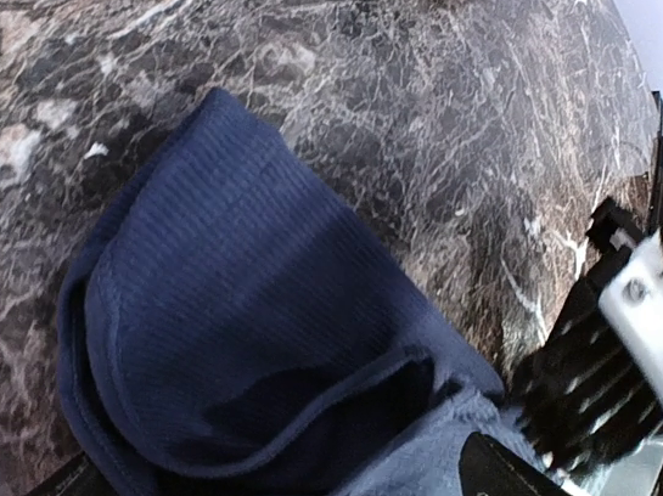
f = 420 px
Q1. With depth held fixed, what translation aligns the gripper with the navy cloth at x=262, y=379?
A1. 8 millimetres to the left and 9 millimetres up.

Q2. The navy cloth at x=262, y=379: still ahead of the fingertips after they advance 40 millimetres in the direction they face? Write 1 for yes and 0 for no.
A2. 0

